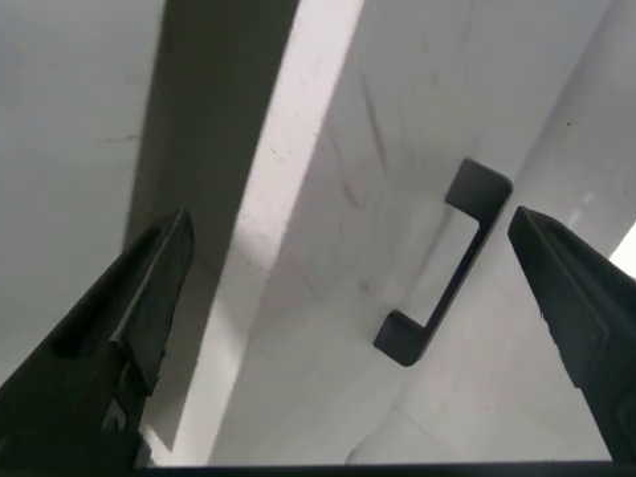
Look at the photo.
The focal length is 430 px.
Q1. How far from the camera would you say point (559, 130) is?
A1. 53.9 centimetres

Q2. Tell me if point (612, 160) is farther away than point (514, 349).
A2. No

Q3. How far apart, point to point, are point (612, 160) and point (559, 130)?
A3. 9.5 centimetres

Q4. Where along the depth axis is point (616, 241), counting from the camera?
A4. 49.6 centimetres

